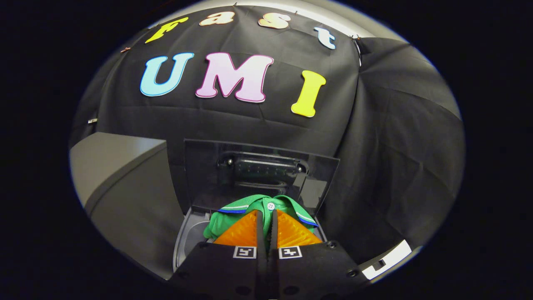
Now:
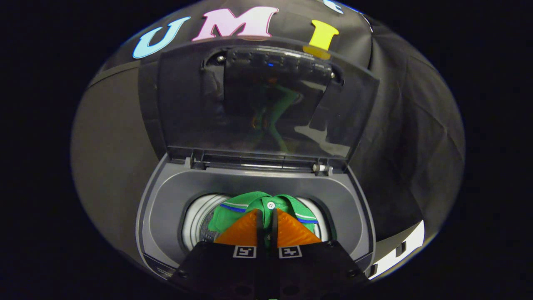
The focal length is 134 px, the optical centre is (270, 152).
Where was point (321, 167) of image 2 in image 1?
hidden
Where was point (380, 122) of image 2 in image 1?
[360, 170]
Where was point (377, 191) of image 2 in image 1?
[359, 227]
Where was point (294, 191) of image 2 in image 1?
hidden
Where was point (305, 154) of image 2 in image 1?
hidden
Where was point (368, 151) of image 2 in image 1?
[349, 196]
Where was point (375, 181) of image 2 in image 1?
[358, 220]
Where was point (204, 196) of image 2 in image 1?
hidden
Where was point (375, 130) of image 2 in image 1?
[355, 177]
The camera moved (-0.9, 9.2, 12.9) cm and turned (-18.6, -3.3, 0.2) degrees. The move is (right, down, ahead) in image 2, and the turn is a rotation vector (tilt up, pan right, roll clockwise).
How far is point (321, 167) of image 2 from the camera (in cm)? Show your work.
In image 1: hidden, so can't triangulate
Depth by eye ≈ 26.7 cm
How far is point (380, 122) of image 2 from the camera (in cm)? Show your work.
In image 1: (360, 170)
Lens distortion: too large to triangulate
Depth by eye ≈ 53.6 cm
